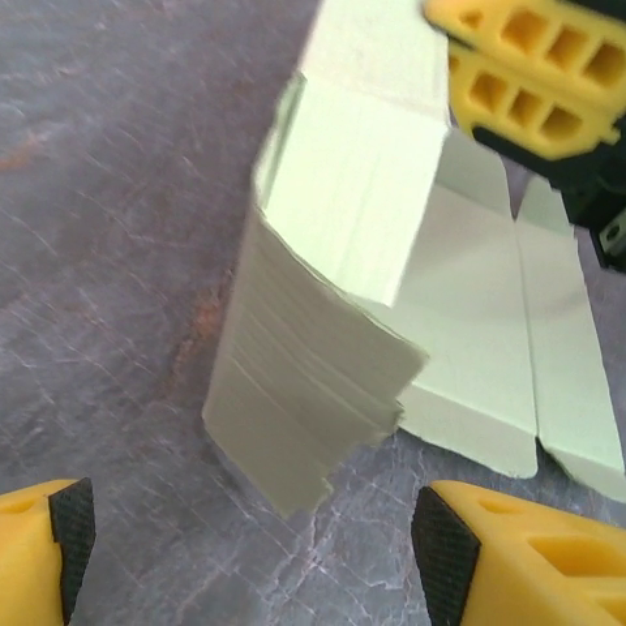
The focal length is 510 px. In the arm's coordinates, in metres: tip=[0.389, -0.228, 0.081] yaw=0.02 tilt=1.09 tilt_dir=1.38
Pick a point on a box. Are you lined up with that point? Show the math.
Box: pixel (347, 248)
Where the gripper would land if it went straight down: (171, 560)
Gap right in the picture ~ 0.016 m
Gap up in the picture ~ 0.052 m
Picture right, in the arm's axes = (cos(yaw), sin(yaw)) = (cos(0.02), sin(0.02)) = (1.000, 0.020)
Picture up, in the arm's axes = (-sin(yaw), cos(yaw)) = (-0.020, 1.000)
Move = gap right * picture right + gap up * picture up = 0.016 * (1.000, 0.020) + 0.052 * (-0.020, 1.000) = (0.015, 0.052) m
Goal = tip + move = (0.389, -0.228) + (0.015, 0.052) = (0.404, -0.176) m
Distance to move = sqrt(0.015**2 + 0.052**2) = 0.054 m
Lined up (within 0.02 m)? 0.054 >= 0.02, so no
